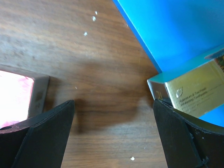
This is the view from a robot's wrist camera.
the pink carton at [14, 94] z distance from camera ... 10.7 centimetres
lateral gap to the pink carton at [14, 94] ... 7.8 centimetres left
